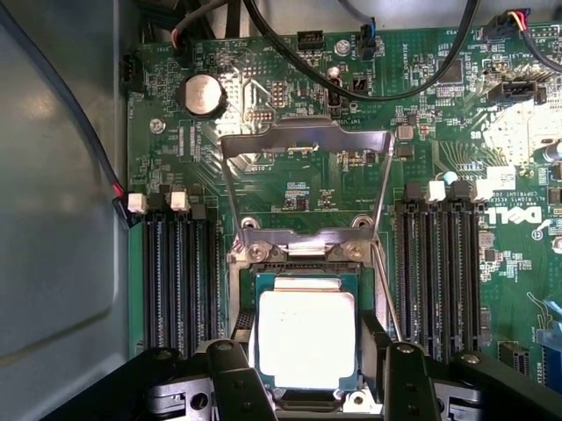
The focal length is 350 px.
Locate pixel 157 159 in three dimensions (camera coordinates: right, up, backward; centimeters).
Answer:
(-6.3, 2.8, -17.7)

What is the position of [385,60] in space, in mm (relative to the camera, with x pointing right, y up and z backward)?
(52, 76, -170)

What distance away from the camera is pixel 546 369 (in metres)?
0.162

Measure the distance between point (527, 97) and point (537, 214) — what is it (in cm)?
5.6

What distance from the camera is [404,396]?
0.076 meters

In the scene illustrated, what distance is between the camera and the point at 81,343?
0.468ft

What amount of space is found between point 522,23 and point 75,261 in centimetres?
21.6

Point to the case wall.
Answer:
[61, 219]

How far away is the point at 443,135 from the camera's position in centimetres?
16.8

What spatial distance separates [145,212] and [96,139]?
1.51 inches

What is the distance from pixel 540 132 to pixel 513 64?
0.118 feet

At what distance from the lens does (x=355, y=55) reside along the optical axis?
171 mm

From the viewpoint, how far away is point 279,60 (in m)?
0.174

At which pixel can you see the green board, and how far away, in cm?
(306, 193), 17.2 cm

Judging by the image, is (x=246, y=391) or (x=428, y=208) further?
(x=428, y=208)

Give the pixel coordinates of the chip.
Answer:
(305, 338)

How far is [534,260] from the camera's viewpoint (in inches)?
6.44

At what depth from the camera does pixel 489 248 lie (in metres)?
0.165

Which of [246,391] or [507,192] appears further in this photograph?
[507,192]
